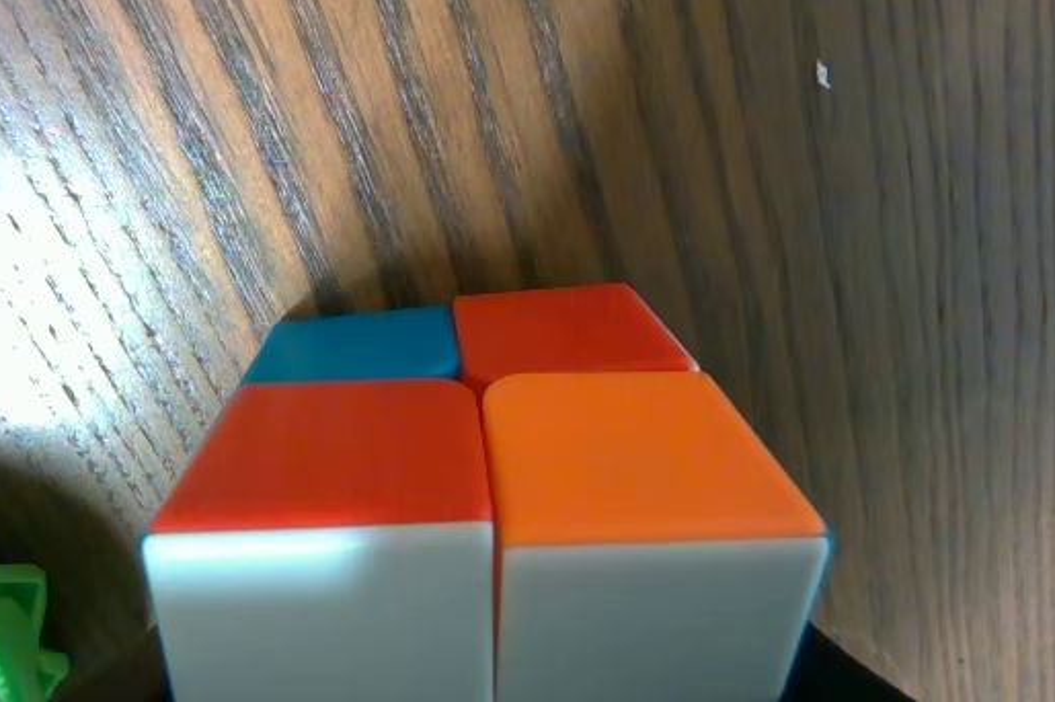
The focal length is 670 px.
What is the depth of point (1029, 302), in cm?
12.2
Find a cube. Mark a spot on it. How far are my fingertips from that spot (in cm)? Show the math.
Where the fingertips would meet: pixel (470, 569), depth ≈ 9.5 cm
Cube: pixel (666, 534), depth ≈ 5.2 cm
Forward = object depth − fingertip depth = 5.2 − 9.5 = -4.3 cm
Right of the fingertips ≈ 1.6 cm
Down from the fingertips ≈ -1.8 cm
Distance = √(forward² + right² + down²) = √((-4.3)² + 1.6² + (-1.8)²) = 4.9 cm
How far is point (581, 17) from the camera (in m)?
0.089
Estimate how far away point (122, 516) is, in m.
0.097
